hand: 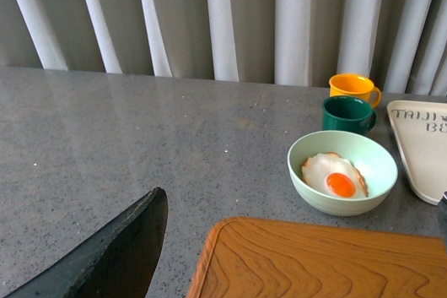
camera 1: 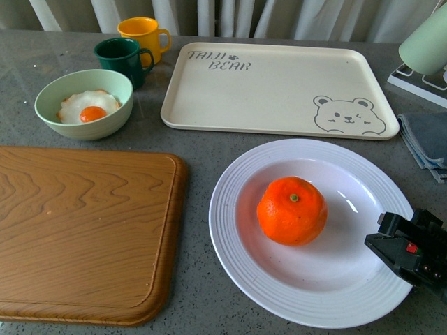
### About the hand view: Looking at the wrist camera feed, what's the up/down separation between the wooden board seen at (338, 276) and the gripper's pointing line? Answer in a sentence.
The vertical component of the wooden board seen at (338, 276)'s offset from the gripper axis, in the wrist image, is 0.214 metres down.

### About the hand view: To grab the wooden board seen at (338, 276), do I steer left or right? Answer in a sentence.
Relative to the gripper, the wooden board seen at (338, 276) is on the right.

